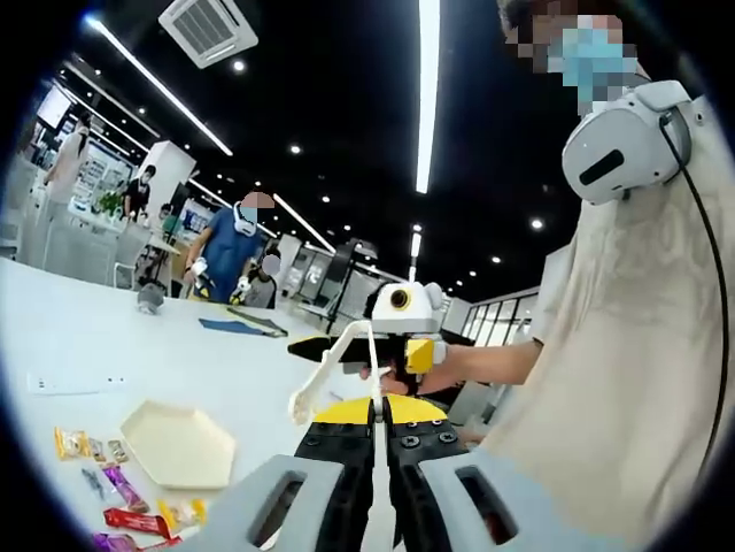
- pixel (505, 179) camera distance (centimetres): 228.7
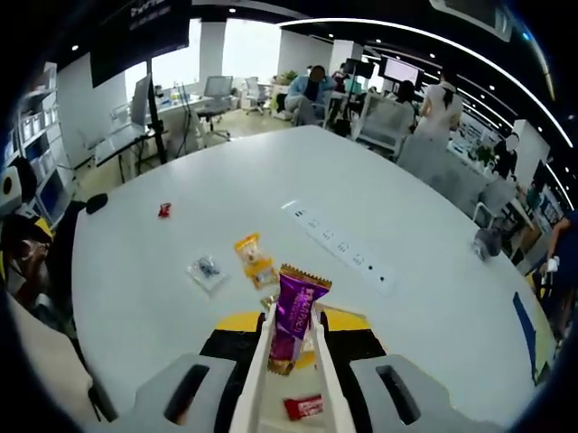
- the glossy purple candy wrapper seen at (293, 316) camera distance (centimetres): 12.3
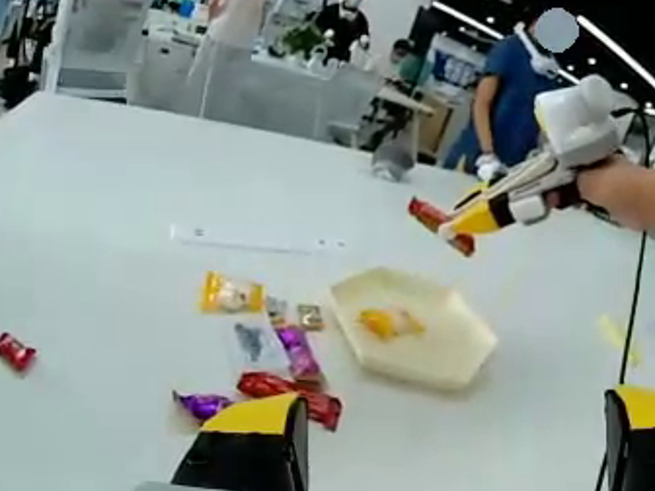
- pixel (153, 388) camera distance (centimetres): 33.2
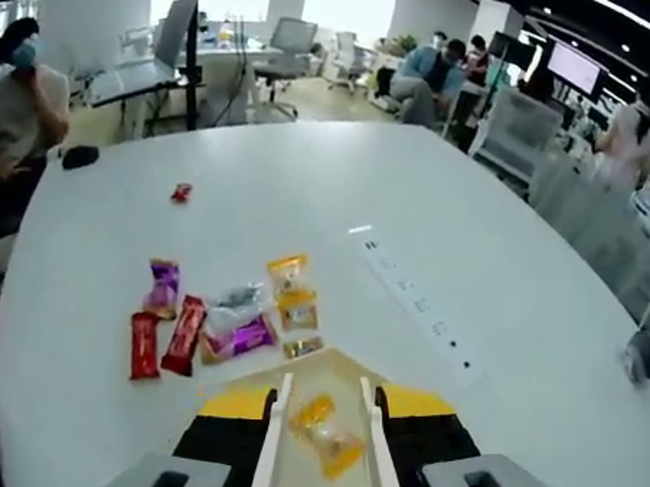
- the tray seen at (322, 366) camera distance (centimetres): 29.5
